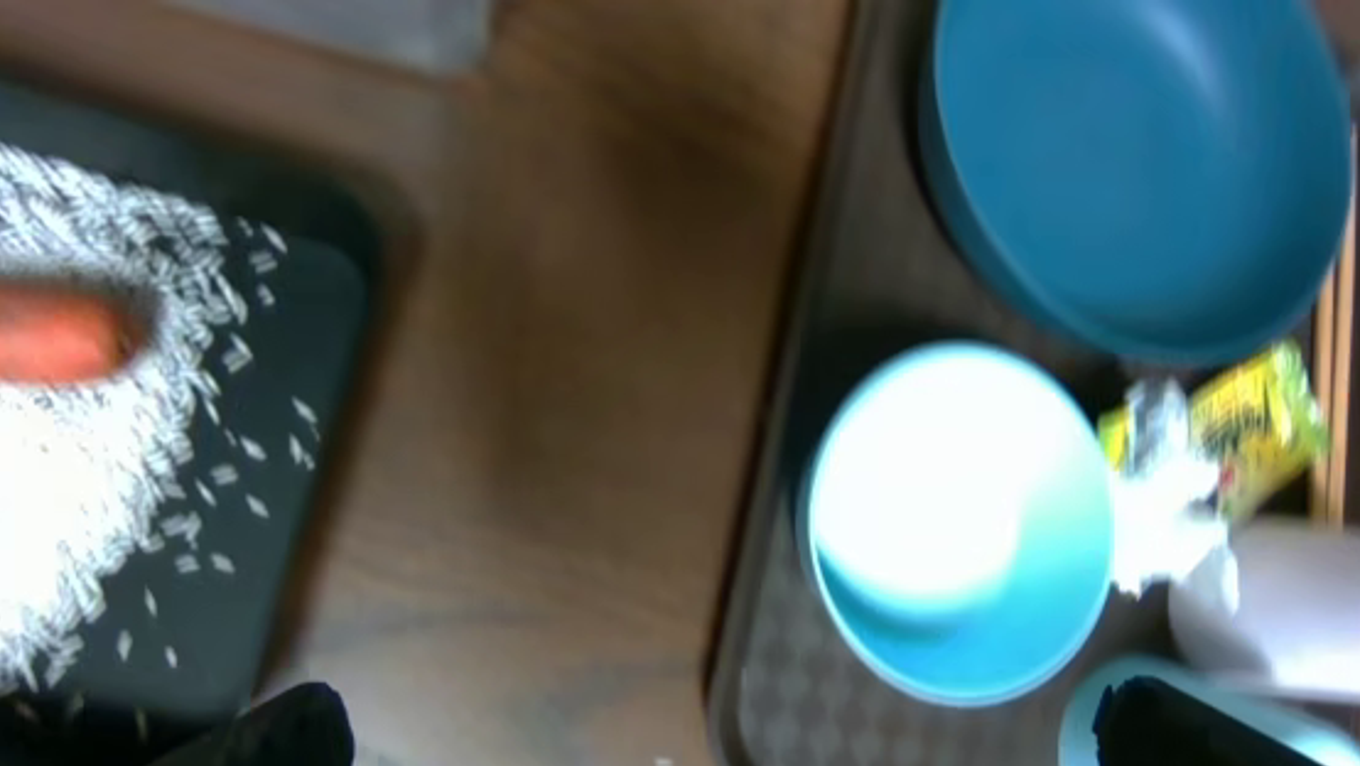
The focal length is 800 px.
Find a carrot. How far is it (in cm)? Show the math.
Position in the image: (25, 332)
Endpoints: (33, 381), (38, 283)
Span in pixels = √((38 - 33)² + (381 - 283)²) = 98 px
Actual span ≈ 2.7 cm
Distance = focal length · actual span / span in pixels = 800 · 2.7 / 98 = 22.0 cm
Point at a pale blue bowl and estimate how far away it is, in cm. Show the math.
Position in the image: (970, 649)
Endpoints: (956, 344), (956, 705)
Span in pixels = 705 - 344 = 361 px
Actual span ≈ 12.2 cm
Distance = focal length · actual span / span in pixels = 800 · 12.2 / 361 = 27.0 cm
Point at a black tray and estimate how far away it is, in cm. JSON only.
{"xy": [865, 764], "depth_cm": 30.3}
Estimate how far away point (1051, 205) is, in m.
0.347
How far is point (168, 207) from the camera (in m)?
0.255
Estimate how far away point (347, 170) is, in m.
0.274
